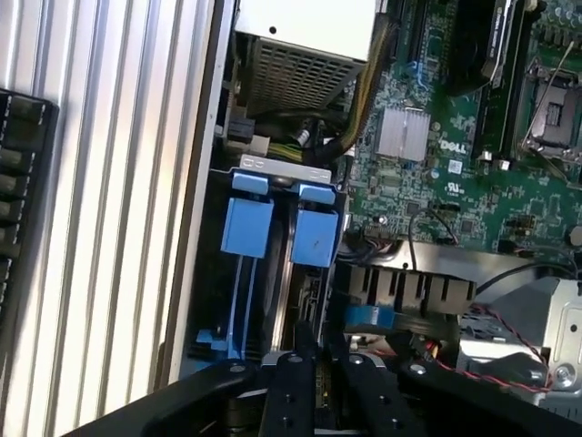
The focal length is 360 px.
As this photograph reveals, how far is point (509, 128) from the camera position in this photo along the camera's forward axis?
1.112 feet

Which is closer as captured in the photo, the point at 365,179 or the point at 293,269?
the point at 293,269

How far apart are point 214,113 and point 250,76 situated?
0.06 meters

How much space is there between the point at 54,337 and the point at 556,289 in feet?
1.34

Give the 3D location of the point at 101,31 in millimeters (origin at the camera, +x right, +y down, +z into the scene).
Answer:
(-160, -162, 299)

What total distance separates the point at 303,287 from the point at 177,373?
70 mm

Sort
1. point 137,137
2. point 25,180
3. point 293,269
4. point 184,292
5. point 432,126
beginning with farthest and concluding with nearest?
point 432,126, point 137,137, point 25,180, point 293,269, point 184,292

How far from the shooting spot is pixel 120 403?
32.1 centimetres

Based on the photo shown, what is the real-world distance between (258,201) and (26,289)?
0.811ft

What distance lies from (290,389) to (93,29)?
1.103ft

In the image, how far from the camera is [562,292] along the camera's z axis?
267mm

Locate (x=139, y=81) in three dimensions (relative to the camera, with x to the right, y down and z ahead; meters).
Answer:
(-0.130, -0.122, 0.306)

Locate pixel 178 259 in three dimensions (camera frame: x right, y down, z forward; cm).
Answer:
(-4.8, 1.6, 15.4)

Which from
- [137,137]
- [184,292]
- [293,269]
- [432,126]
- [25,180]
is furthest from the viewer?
[432,126]

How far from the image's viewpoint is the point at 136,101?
0.31 meters

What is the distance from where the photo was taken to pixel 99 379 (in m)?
0.32

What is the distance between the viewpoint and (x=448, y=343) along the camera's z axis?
254 millimetres

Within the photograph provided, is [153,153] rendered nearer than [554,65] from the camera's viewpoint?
Yes

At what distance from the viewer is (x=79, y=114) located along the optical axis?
0.980 ft

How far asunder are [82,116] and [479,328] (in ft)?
1.24

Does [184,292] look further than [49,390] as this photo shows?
No

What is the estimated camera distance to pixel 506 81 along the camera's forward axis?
12.28 inches

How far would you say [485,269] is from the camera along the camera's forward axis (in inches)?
14.03
